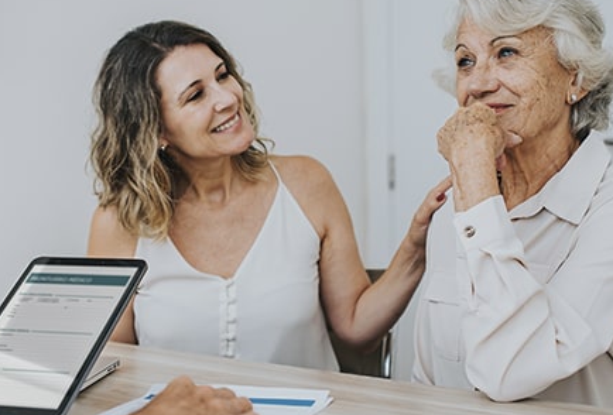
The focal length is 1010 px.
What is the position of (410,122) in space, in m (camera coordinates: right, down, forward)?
(0.34, -0.28, 3.35)

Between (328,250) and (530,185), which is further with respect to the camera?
(328,250)

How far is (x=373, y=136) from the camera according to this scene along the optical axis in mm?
3417

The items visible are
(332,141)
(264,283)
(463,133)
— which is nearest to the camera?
(463,133)

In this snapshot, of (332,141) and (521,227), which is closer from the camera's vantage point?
(521,227)

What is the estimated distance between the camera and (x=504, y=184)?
1866mm

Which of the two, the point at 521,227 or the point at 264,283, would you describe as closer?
the point at 521,227

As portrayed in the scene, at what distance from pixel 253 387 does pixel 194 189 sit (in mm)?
966

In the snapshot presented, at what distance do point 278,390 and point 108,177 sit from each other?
101 centimetres

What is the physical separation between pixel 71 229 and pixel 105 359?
107cm

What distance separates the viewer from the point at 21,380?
1.24 meters

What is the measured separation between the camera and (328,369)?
7.21ft

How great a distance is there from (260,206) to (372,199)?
1.25 m

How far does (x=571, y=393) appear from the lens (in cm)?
156

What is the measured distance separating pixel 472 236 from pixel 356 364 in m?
0.79

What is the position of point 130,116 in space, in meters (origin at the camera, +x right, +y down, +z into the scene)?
(-0.38, -0.20, 2.17)

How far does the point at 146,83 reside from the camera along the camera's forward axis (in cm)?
216

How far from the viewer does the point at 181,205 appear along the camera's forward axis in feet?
7.29

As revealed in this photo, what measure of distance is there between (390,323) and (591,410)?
2.99 feet

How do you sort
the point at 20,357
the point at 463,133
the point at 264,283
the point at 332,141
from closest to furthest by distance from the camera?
the point at 20,357 → the point at 463,133 → the point at 264,283 → the point at 332,141

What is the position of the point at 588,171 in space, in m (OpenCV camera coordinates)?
(0.46, -0.06, 1.67)

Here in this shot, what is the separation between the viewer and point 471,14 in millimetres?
1825

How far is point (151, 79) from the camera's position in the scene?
7.12 feet
